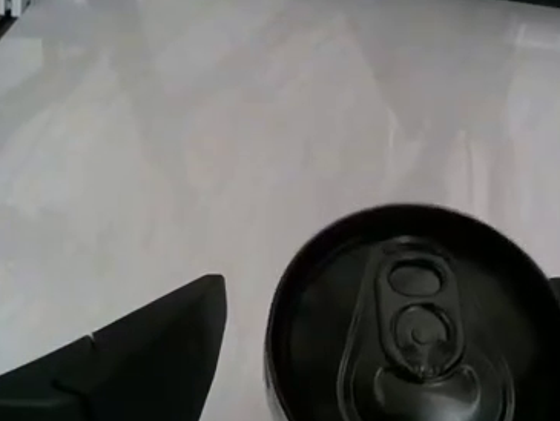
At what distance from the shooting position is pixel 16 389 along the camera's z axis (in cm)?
6.3

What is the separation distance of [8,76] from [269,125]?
17.9 cm

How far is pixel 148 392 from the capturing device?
0.248ft

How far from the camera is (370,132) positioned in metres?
0.317

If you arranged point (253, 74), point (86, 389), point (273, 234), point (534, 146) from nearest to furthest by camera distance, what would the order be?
point (86, 389) < point (273, 234) < point (534, 146) < point (253, 74)

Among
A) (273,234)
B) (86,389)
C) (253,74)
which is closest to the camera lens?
(86,389)

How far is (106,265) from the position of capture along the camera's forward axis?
273 millimetres

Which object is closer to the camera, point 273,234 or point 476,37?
point 273,234

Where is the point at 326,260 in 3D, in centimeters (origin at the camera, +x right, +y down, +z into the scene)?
(0.9, 1.0, 9.9)

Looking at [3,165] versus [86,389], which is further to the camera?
[3,165]

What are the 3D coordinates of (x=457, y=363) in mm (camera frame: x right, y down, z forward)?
(32, 27, 84)

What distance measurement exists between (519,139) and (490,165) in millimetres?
33

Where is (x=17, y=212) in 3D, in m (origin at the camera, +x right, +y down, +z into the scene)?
(-0.143, 0.001, 0.293)

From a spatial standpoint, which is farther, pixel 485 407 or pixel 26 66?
pixel 26 66

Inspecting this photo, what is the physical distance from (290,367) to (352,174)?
8.63 inches

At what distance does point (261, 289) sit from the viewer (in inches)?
10.26

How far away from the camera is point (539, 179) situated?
0.957 ft

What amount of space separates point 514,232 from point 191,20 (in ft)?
0.907

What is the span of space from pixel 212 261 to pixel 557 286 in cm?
19.8

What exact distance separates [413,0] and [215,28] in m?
0.159

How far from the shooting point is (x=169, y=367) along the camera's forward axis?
82 millimetres

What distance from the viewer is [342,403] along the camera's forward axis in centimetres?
8.5

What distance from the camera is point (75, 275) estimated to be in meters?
0.270
